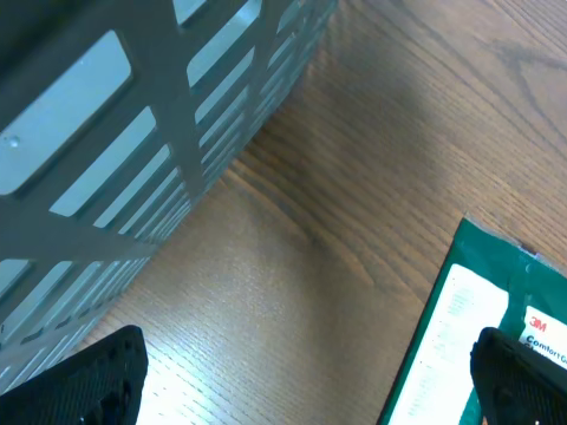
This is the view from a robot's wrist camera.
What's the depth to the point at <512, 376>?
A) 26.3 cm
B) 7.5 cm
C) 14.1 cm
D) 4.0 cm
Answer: B
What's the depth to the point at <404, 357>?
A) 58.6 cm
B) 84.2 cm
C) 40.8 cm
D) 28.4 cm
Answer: D
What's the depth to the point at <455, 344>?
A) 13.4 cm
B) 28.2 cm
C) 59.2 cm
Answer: B
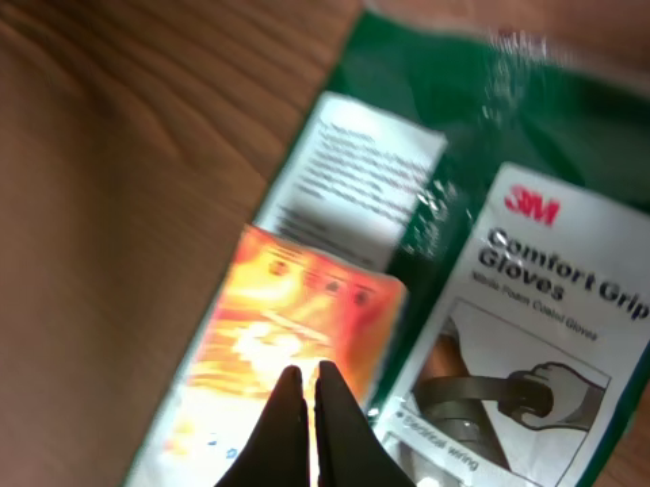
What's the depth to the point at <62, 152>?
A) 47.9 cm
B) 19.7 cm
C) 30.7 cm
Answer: B
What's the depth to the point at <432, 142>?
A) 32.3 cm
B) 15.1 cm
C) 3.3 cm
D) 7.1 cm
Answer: B
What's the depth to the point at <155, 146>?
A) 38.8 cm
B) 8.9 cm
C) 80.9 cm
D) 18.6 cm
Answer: D
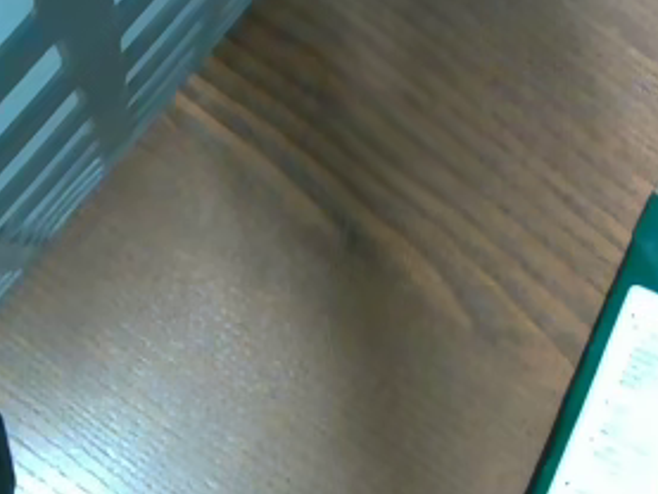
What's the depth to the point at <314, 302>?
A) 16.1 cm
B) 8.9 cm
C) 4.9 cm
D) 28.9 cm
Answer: D
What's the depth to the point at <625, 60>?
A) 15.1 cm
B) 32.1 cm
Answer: B
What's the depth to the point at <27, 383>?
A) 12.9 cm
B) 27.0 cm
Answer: B
